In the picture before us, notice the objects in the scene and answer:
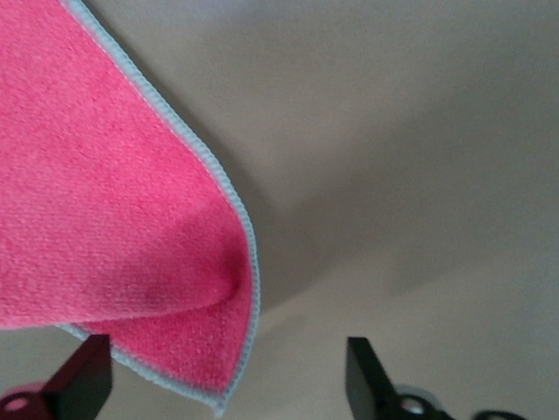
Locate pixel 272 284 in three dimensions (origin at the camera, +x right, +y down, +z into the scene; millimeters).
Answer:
(-3, 33, 185)

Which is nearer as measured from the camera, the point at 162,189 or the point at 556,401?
the point at 162,189

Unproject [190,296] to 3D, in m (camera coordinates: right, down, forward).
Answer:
(-0.037, 0.036, 0.173)

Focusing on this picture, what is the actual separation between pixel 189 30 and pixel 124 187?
65 mm

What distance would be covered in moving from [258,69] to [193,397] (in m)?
0.14

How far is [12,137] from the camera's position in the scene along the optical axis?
151 mm

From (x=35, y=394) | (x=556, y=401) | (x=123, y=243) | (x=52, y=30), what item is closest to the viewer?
(x=35, y=394)

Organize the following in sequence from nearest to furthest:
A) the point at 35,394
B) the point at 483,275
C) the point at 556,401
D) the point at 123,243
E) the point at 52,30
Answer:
the point at 35,394
the point at 52,30
the point at 123,243
the point at 483,275
the point at 556,401

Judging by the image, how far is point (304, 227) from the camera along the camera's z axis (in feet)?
0.58

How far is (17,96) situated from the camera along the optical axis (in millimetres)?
148

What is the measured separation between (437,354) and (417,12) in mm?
154

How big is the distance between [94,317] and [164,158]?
0.07m

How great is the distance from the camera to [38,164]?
155 mm

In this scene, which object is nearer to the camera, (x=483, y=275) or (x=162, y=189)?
(x=162, y=189)

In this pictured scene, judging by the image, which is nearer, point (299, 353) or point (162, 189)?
point (162, 189)

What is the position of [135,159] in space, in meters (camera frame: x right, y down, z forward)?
(-0.056, -0.020, 0.160)

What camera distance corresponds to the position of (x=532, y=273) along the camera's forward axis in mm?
197

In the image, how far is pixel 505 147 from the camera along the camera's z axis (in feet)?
0.58

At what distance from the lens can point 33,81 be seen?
0.15 m

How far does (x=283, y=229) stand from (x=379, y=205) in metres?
0.04

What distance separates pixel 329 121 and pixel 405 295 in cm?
8.7

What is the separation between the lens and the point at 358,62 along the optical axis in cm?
16.0

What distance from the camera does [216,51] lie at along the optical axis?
15.2 cm
